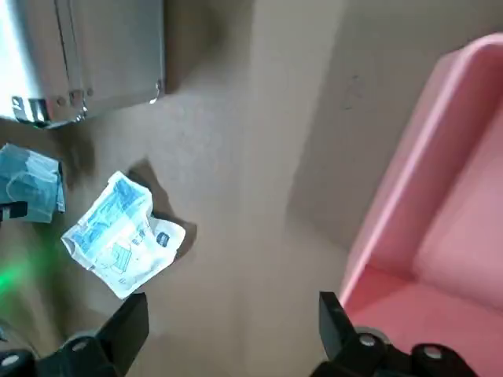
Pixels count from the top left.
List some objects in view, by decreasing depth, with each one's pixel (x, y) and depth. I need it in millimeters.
white blue plastic packet: [34, 178]; 463 mm
white blue plastic packet: [119, 239]; 445 mm
pink plastic bin: [425, 263]; 316 mm
silver metal box: [62, 61]; 205 mm

